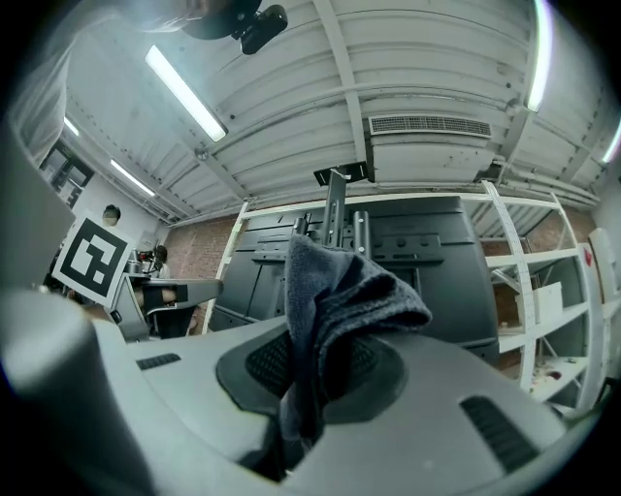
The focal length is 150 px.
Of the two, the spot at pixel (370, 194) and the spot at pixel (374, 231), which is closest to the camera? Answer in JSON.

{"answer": "spot at pixel (374, 231)"}

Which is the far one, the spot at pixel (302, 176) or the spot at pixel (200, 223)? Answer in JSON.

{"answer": "spot at pixel (200, 223)"}

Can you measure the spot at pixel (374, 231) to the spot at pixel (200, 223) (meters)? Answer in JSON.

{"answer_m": 4.06}

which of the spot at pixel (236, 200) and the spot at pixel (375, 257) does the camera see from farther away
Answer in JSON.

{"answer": "spot at pixel (236, 200)"}

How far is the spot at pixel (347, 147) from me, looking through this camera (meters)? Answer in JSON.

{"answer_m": 1.53}

